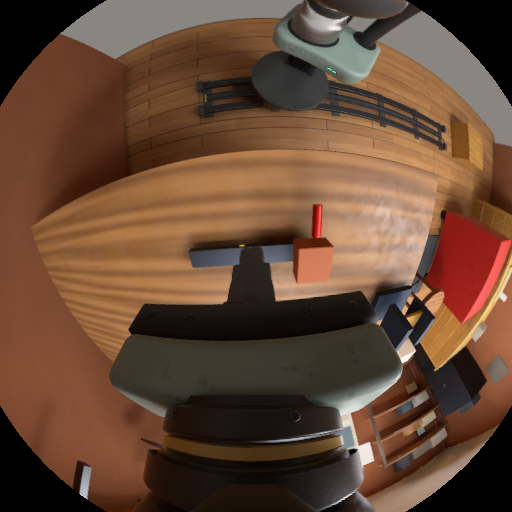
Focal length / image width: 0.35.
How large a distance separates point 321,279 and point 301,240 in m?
0.07

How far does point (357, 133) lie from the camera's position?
2.952ft

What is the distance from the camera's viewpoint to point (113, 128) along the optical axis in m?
0.71

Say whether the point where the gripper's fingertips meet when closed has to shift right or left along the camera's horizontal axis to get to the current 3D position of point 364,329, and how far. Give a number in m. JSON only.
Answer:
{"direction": "right", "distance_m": 0.044}

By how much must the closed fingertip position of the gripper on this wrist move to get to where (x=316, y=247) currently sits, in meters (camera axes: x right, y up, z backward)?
(0.089, 0.013, -0.079)

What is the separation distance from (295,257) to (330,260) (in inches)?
2.13

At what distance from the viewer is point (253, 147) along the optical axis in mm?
981

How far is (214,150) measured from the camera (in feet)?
3.22

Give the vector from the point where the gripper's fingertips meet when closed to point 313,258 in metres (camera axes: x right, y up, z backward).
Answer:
(0.086, -0.003, -0.087)

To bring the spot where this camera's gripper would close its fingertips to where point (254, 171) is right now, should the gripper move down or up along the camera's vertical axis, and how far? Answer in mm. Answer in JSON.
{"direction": "up", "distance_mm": 131}

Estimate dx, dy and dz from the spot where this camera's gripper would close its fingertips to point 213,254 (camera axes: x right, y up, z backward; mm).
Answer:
(-69, 3, -134)

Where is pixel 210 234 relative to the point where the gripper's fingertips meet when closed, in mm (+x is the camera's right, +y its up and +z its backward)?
(-76, 38, -139)

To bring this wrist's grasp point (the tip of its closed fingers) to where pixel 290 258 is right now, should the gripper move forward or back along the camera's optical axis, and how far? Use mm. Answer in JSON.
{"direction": "forward", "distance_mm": 140}

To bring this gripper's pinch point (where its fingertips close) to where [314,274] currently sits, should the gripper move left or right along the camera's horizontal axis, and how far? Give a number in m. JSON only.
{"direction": "right", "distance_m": 0.093}

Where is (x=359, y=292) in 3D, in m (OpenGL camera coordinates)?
(0.049, -0.017, -0.074)

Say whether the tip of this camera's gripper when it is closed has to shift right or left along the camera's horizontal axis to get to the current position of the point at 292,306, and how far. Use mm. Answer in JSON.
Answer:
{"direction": "right", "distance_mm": 18}

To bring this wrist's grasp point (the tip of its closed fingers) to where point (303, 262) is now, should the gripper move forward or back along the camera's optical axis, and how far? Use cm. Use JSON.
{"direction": "forward", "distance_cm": 8.9}

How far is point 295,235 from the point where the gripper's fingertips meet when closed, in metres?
0.16

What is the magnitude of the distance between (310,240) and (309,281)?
0.06 metres

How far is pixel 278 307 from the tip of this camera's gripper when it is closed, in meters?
0.09
